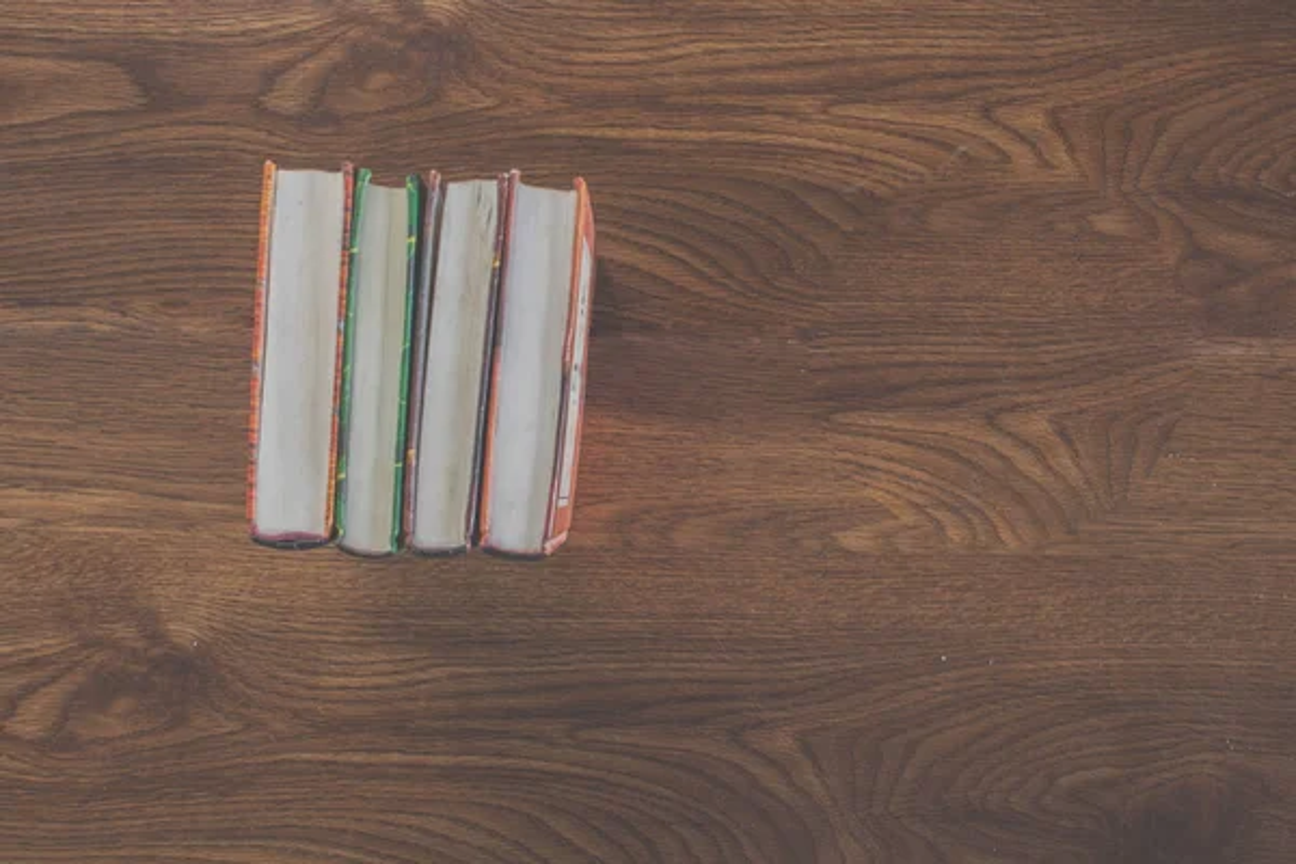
camera depth of the green book at (379, 363): 718mm
the book at (297, 353) depth value: 717mm
distance from camera to the red book at (536, 370): 729mm
camera depth of the surface at (677, 454): 820mm
Euclidean distance the book at (297, 353) to the red book at (536, 370): 132mm
depth to the surface at (68, 491): 812mm
depth to the surface at (1046, 273): 826mm
the surface at (670, 741) depth (from camera): 829mm
